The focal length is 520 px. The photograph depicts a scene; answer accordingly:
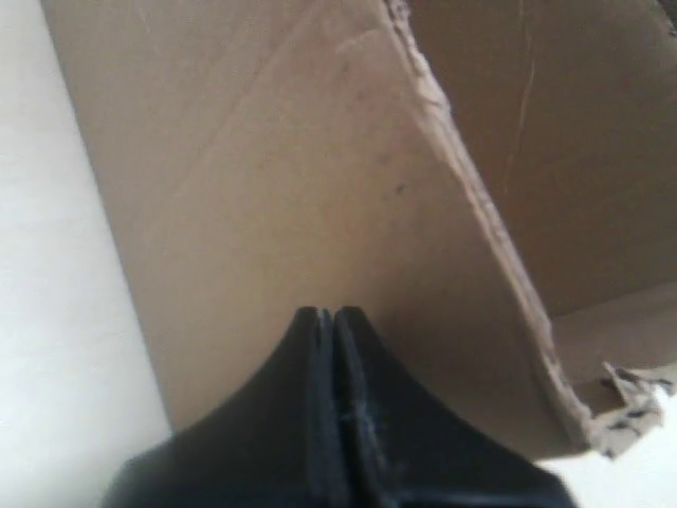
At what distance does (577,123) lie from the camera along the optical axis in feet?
0.949

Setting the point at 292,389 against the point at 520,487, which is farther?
the point at 292,389

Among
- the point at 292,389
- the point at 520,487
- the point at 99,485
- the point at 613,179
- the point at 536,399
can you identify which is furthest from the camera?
the point at 613,179

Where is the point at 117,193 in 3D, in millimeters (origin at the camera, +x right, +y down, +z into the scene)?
(-108, -18, 258)

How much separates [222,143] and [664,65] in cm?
21.8

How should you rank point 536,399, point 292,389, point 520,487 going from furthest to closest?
1. point 536,399
2. point 292,389
3. point 520,487

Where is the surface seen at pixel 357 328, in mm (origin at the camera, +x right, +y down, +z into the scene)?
(4, 20, 104)

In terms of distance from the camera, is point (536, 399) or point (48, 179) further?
point (48, 179)

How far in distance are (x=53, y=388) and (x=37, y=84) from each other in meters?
0.171

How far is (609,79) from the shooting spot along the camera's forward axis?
273 mm

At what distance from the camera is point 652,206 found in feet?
0.882

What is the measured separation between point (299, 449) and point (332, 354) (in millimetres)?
43

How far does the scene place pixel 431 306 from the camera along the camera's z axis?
4.58 inches

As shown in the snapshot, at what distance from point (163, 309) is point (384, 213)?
0.492 feet

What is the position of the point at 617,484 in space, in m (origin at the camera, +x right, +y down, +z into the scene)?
(0.204, 0.184, 0.381)

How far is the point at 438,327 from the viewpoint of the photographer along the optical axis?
0.116 m

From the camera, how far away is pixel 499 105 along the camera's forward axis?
1.049 ft

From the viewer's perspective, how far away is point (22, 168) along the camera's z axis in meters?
0.270

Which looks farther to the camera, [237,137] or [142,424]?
[142,424]

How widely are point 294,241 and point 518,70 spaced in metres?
0.222

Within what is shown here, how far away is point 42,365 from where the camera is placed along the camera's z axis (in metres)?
0.235

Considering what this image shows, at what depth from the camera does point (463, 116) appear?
1.107 feet

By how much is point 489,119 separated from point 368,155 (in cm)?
22.8
